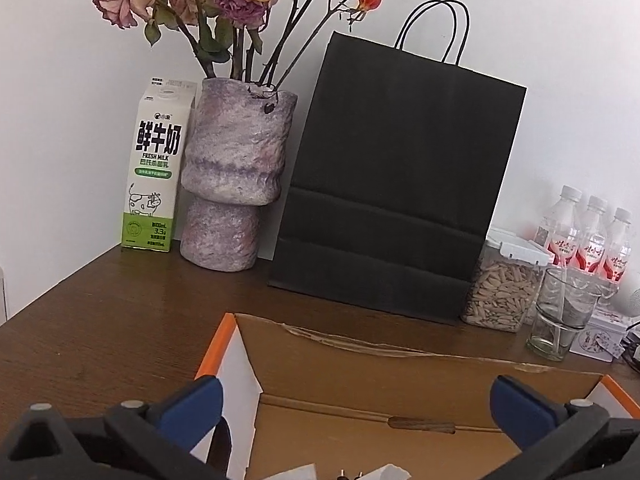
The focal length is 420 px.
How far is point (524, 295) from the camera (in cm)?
55.4
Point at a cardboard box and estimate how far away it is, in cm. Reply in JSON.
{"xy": [305, 396], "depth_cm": 31.0}
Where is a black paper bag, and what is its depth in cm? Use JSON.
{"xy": [405, 140], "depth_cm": 48.4}
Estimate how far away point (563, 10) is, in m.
0.518
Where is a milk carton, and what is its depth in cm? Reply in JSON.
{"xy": [165, 107], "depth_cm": 46.7}
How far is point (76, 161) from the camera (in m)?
0.564
